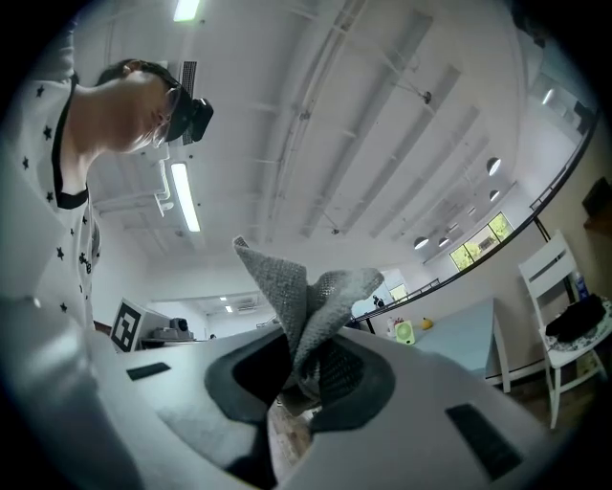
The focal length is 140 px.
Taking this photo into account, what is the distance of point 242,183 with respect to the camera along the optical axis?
2.246 m

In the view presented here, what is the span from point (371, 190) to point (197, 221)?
13.186 feet

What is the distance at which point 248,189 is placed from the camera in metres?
2.370

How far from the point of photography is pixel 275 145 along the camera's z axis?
1781mm

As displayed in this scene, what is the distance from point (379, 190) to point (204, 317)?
8.392 metres

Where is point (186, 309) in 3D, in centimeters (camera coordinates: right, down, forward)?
(-465.0, 234.0, 440.6)

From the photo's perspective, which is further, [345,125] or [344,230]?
[344,230]

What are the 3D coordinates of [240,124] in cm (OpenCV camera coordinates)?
(-90.4, -171.7, 150.6)

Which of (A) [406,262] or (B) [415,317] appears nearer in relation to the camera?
(B) [415,317]

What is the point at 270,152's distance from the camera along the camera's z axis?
75.54 inches

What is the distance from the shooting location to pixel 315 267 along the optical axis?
12.420ft

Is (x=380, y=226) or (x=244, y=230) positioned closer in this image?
(x=244, y=230)

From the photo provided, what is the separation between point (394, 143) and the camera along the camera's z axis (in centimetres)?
245.3

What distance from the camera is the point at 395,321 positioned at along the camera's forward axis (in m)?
1.082

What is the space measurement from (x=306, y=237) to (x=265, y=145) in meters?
2.681

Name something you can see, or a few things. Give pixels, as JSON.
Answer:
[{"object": "cloth", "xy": [301, 291]}]

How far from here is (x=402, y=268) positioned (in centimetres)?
515.7

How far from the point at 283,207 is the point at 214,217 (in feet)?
4.822
